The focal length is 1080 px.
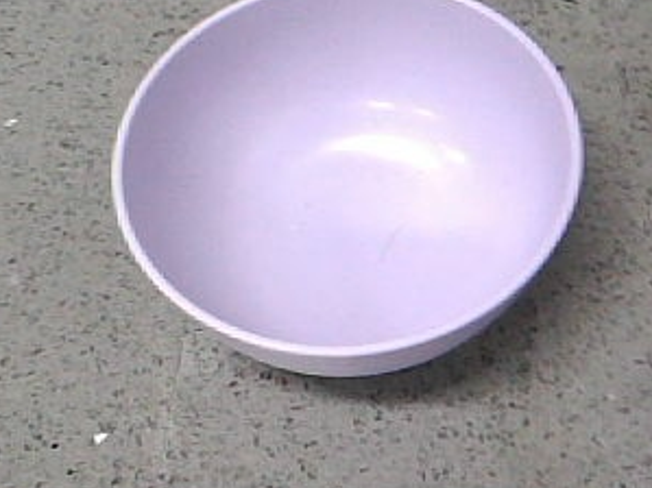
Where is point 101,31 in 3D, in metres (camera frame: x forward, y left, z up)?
(0.424, 0.087, 0.082)

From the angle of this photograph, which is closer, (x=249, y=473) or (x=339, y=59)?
(x=249, y=473)

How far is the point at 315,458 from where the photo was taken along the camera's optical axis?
322 millimetres

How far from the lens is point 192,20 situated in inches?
16.64

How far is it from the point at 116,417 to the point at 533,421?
0.13 meters

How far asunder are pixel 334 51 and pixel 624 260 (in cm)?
11.6

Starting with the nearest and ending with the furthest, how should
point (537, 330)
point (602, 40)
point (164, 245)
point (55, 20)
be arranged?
point (164, 245), point (537, 330), point (602, 40), point (55, 20)

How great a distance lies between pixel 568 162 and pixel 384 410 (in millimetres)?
92

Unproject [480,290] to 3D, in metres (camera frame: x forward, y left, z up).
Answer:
(0.319, -0.045, -0.014)

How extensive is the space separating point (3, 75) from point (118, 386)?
0.14 meters

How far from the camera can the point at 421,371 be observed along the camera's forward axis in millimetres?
335

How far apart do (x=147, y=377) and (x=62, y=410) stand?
29 millimetres

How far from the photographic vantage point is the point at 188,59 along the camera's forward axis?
34.0cm

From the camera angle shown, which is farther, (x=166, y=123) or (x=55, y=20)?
(x=55, y=20)

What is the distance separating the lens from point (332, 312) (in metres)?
0.34

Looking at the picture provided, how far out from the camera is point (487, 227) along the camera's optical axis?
33.6 centimetres

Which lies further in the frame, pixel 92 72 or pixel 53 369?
pixel 92 72

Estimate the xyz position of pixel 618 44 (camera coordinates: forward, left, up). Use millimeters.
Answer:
(399, -105, 72)

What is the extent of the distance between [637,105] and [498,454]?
0.461 ft

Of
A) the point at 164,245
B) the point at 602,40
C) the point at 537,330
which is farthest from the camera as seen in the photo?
the point at 602,40

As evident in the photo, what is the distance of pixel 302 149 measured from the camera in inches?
14.31

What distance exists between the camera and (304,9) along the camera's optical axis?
349 mm

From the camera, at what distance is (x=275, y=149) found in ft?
1.19
